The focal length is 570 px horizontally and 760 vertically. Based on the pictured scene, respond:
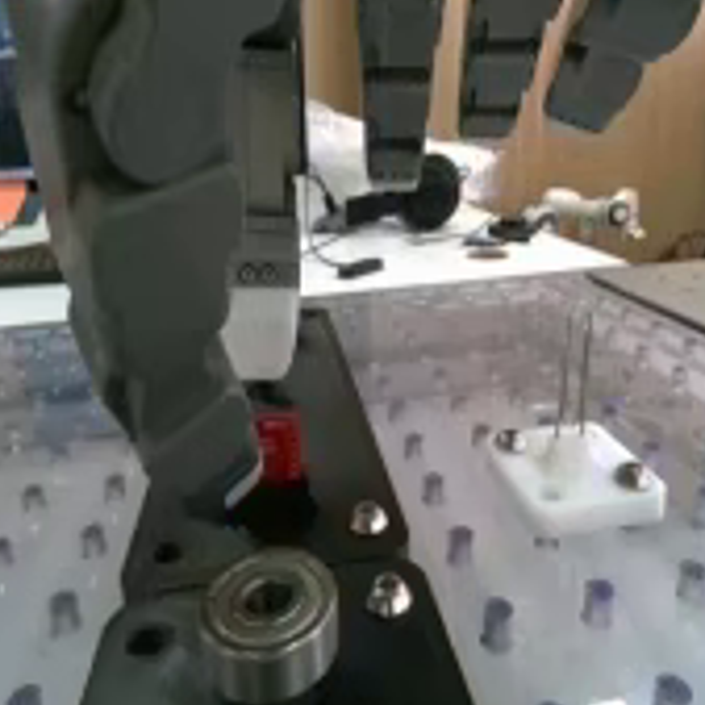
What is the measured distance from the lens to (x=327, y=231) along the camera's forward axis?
1028mm

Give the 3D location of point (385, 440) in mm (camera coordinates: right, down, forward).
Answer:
(12, 23, 205)

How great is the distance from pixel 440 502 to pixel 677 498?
69 mm

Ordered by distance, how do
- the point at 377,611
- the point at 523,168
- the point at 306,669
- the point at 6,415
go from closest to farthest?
1. the point at 306,669
2. the point at 377,611
3. the point at 6,415
4. the point at 523,168

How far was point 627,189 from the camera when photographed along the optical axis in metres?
2.704

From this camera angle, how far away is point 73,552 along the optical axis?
160mm

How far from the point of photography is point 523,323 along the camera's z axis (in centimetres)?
30.9

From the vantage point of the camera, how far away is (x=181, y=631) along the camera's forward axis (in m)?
0.120

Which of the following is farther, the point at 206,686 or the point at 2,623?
the point at 2,623

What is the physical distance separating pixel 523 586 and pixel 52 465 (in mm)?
161

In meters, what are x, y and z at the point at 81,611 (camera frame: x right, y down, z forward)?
(-0.066, 0.047, 0.141)

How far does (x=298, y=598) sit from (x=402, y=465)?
94mm

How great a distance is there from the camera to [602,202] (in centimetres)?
262.8

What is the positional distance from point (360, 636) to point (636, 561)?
75 millimetres

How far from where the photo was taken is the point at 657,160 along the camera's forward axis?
2.948 metres

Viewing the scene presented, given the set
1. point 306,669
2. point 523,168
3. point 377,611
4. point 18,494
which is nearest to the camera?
point 306,669

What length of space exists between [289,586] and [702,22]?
353.9 centimetres

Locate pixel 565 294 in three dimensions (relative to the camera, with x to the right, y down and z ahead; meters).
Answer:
(0.133, -0.027, 0.352)

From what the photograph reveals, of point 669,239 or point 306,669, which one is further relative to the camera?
point 669,239

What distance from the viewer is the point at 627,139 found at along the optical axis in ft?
9.517

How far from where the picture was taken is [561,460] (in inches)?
6.61

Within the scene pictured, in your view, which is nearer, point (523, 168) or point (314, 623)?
point (314, 623)

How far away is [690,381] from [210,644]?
21.6cm
